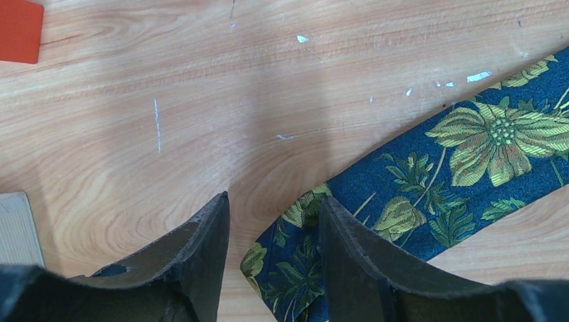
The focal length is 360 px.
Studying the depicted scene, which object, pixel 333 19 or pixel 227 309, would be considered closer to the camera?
pixel 333 19

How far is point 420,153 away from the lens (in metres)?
0.14

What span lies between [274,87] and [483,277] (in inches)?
4.72

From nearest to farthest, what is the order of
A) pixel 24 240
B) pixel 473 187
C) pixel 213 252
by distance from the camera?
1. pixel 213 252
2. pixel 473 187
3. pixel 24 240

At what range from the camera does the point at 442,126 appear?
13.9 centimetres

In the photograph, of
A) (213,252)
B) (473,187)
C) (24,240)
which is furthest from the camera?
(24,240)

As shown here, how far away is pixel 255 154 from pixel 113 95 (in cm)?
6.7

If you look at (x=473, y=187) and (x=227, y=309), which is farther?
(x=227, y=309)

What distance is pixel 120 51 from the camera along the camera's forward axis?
150 millimetres

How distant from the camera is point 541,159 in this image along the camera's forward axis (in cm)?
13.6

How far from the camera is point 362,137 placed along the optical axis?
0.15 metres

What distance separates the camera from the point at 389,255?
0.09 metres

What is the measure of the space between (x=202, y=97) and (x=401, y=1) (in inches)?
3.43

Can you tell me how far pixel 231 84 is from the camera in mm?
148

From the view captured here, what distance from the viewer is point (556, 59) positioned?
13.3 centimetres

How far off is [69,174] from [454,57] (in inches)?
6.80

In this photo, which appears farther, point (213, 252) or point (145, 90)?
point (145, 90)

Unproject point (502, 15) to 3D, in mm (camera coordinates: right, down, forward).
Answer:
(82, -55, 135)

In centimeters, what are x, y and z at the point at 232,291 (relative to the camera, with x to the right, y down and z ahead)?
(-2.4, 6.0, 16.5)

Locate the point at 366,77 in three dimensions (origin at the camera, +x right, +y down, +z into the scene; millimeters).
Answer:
(32, -33, 144)

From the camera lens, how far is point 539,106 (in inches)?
5.26

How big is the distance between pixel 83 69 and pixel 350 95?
0.12 meters

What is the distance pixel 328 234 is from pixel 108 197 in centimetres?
10.4
